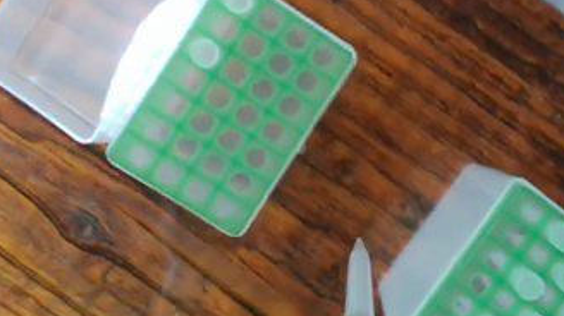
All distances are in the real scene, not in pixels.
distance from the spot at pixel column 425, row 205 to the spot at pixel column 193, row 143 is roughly 21 cm
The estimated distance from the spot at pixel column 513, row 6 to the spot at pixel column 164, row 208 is 29 cm.
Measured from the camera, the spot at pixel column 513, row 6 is 55 cm away.
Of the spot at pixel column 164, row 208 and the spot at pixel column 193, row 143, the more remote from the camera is the spot at pixel column 164, row 208.
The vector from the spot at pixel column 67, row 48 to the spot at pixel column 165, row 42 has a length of 10 cm.
